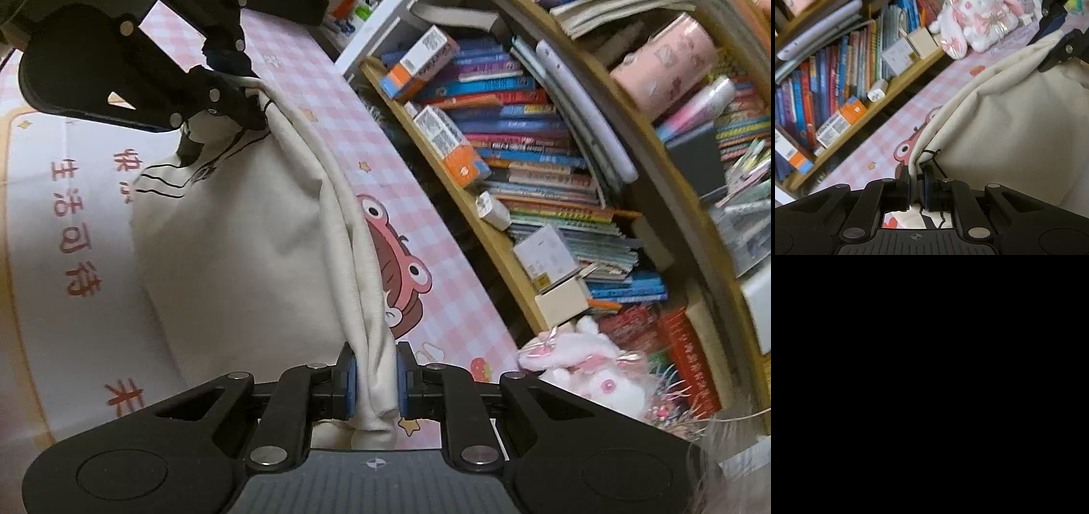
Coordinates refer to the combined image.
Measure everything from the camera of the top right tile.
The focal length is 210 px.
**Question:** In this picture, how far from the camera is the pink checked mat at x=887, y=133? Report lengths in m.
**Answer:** 0.462 meters

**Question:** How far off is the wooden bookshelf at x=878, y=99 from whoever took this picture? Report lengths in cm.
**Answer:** 51.3 centimeters

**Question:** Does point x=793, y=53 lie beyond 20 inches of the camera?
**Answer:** Nope

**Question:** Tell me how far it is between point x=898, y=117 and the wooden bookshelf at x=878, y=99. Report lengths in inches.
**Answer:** 3.1 inches

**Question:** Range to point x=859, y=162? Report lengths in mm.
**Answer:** 437 millimeters

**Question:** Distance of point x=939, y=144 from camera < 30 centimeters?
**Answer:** Yep

